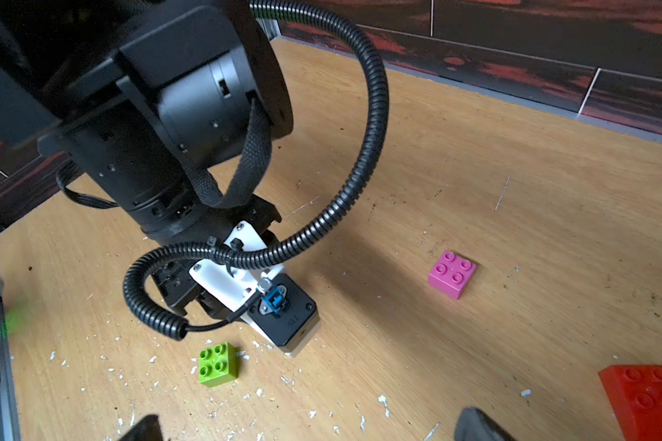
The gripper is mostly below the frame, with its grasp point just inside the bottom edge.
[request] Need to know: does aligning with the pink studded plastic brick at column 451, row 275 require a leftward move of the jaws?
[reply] No
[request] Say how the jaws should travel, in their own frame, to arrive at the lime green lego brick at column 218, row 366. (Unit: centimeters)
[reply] left: 8.5, down: 14.3 and forward: 16.3
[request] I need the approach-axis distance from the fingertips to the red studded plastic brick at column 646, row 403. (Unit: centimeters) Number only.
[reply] 8.3
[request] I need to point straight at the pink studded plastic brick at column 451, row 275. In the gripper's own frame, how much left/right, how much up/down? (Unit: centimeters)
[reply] right: 13.8 and down: 6.0
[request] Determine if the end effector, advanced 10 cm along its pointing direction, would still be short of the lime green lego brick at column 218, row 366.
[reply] Yes
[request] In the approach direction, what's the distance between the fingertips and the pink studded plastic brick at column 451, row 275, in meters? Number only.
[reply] 0.190
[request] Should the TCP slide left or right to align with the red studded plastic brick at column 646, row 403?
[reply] right
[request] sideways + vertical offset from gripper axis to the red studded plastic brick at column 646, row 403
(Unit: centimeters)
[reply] right: 23.1 and down: 9.0
